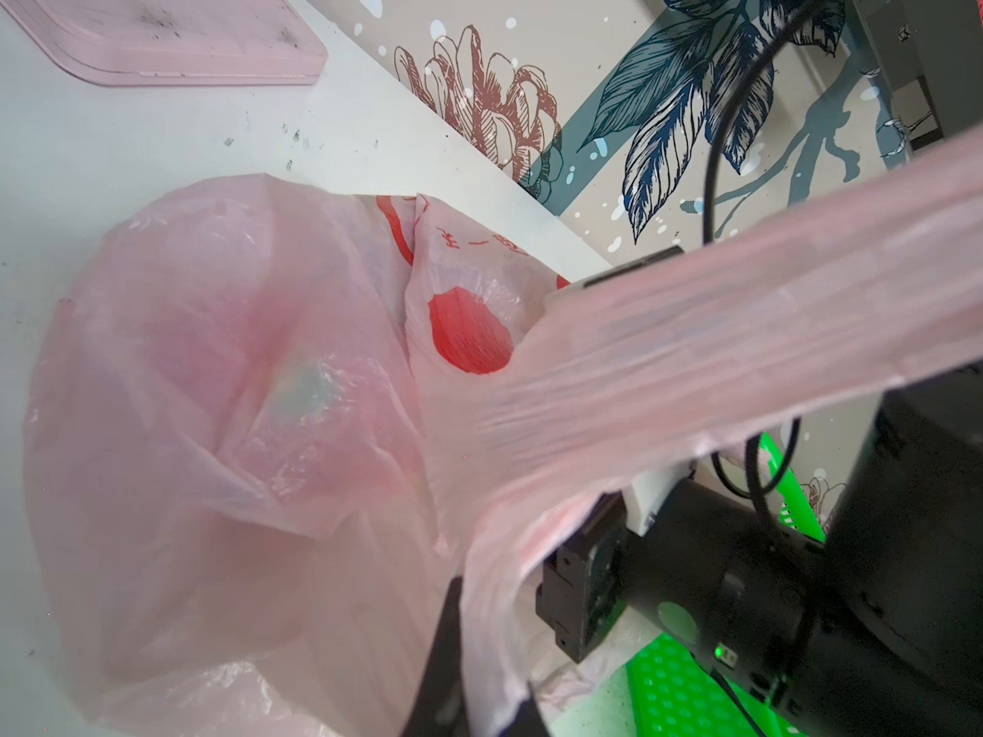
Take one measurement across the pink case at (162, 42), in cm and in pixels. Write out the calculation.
Physical size: about 19.4 cm
Opposite edges: (38, 42), (321, 42)
Size in the image = 321 - 38 = 283 px
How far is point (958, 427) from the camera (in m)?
0.082
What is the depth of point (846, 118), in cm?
55.2
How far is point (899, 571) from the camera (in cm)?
10.1
